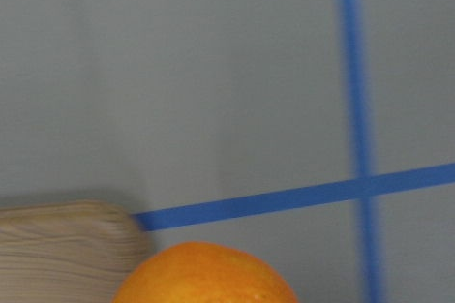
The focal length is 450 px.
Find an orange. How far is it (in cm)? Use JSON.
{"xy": [196, 283], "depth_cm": 14.2}
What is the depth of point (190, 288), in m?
0.141
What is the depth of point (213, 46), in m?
0.223
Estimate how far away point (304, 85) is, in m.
0.224
